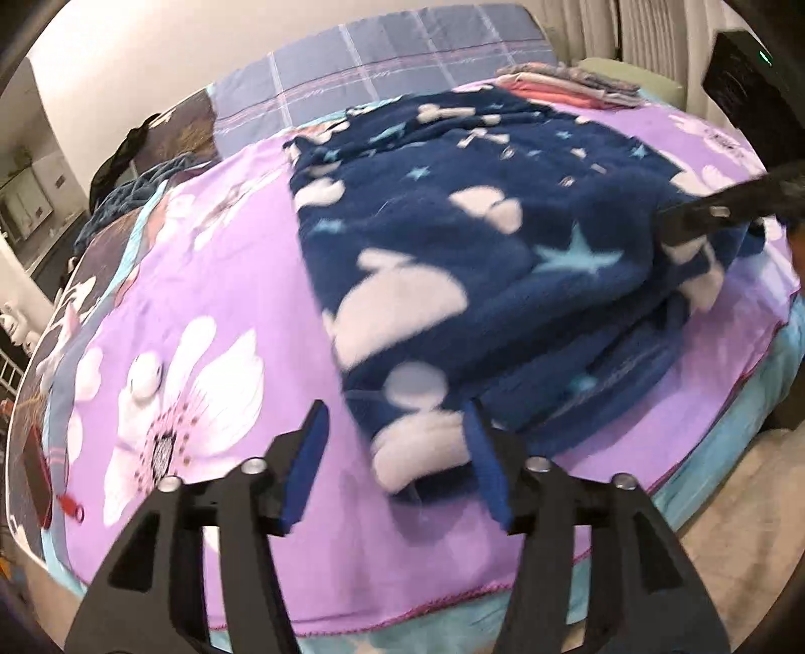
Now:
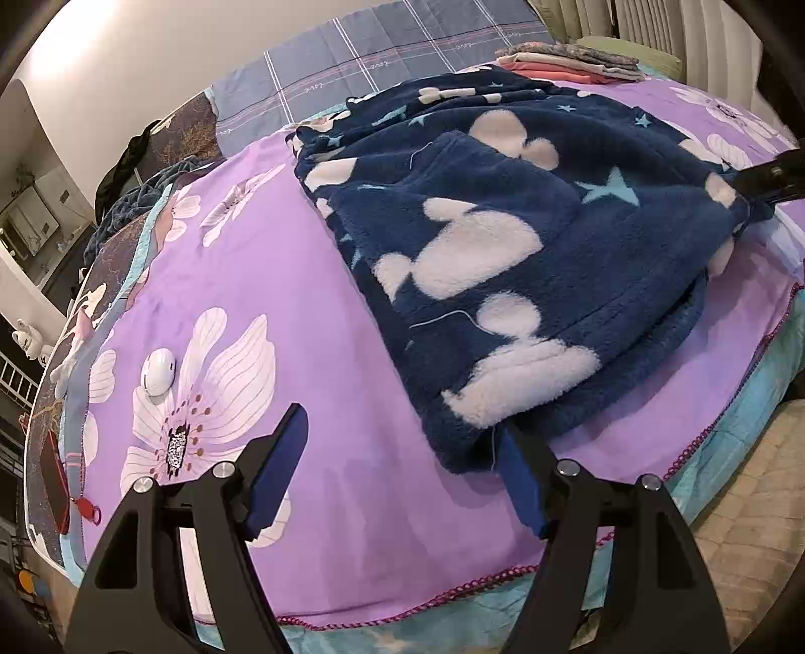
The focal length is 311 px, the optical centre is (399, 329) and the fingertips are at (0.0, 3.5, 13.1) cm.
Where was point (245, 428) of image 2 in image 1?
[233, 441]
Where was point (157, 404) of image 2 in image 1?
[143, 408]
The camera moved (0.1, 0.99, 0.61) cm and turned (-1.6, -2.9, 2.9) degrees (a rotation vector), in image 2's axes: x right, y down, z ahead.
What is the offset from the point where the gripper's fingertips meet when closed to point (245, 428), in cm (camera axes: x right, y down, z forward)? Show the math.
In image 1: (233, 441)
Lens distortion: too large to triangulate
Depth by eye ≈ 16.4 cm
Right of the camera ≈ -9.2 cm
Down from the camera ≈ 5.9 cm
From the fingertips = (right, down, depth) − fingertips = (-9.2, 5.9, 16.4) − (0.0, 3.5, 13.1) = (-9.2, 2.4, 3.3) cm
Would the fingertips close on that exact spot? no
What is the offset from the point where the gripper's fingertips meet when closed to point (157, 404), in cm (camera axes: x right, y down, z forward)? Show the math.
In image 1: (143, 408)
Lens distortion: too large to triangulate
Depth by eye ≈ 23.0 cm
Right of the camera ≈ -23.8 cm
Down from the camera ≈ 7.4 cm
From the fingertips = (right, down, depth) − fingertips = (-23.8, 7.4, 23.0) − (0.0, 3.5, 13.1) = (-23.8, 3.9, 9.9) cm
Would the fingertips close on that exact spot? no
